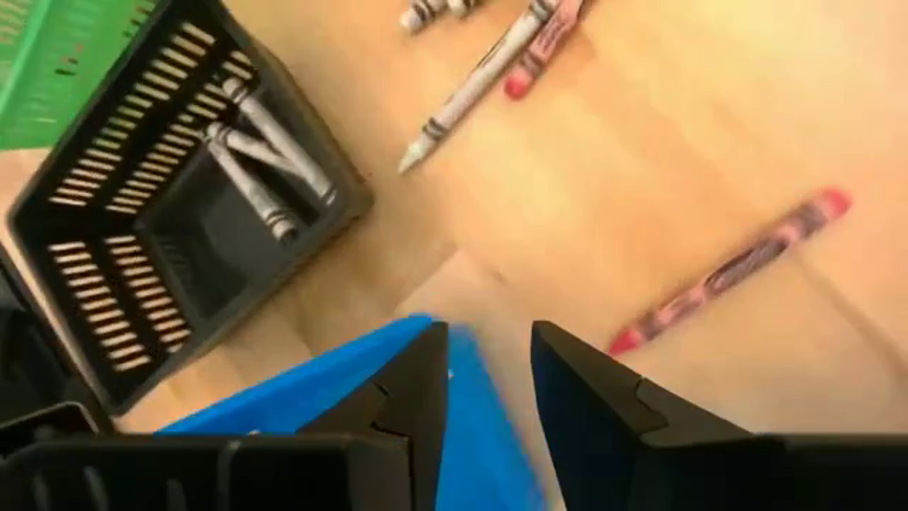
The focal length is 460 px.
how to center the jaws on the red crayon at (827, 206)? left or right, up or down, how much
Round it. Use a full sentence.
The planar move that aligns the end effector with the red crayon at (827, 206) is 4 inches right and 1 inch up.
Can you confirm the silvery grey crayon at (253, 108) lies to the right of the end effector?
no
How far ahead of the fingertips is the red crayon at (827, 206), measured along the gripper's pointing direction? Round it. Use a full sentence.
In the pointing direction, the distance still to close between the jaws and the red crayon at (827, 206) is 2 inches.
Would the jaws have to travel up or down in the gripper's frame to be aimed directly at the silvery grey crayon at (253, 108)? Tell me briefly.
Shift up.
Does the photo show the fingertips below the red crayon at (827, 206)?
Yes.
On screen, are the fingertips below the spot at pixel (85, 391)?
No.
